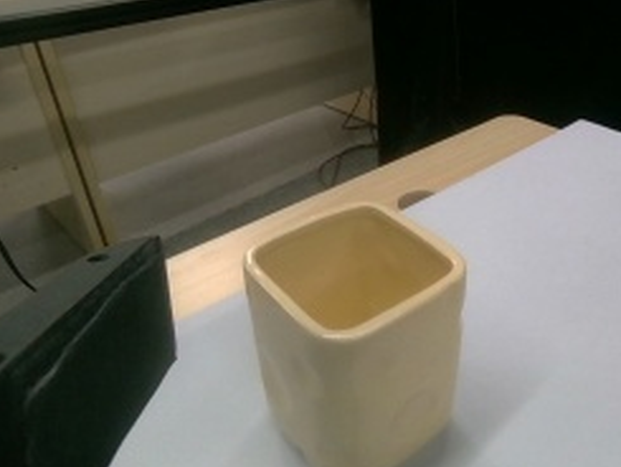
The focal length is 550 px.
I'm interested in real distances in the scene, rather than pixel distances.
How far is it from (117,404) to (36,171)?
141.3cm

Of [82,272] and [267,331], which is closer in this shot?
[82,272]

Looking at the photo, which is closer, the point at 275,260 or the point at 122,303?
the point at 122,303

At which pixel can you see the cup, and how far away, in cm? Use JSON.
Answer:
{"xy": [358, 338], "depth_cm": 20.6}

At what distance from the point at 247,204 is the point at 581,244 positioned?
1.47m

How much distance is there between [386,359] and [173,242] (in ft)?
4.96

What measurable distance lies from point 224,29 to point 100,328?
1.52m

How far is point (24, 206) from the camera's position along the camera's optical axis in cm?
136.2

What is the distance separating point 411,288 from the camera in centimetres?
28.2

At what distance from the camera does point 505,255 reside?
410mm

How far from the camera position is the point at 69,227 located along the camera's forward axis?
5.291 ft

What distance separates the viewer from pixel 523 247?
416mm

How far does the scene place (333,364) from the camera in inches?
8.36

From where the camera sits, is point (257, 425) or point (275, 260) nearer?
point (275, 260)

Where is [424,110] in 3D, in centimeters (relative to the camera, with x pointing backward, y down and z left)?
(-151.7, -34.8, -32.4)

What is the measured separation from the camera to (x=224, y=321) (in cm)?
37.9

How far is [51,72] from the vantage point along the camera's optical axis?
1273 millimetres

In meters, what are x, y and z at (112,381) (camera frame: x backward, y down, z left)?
(-0.077, 0.020, 0.026)
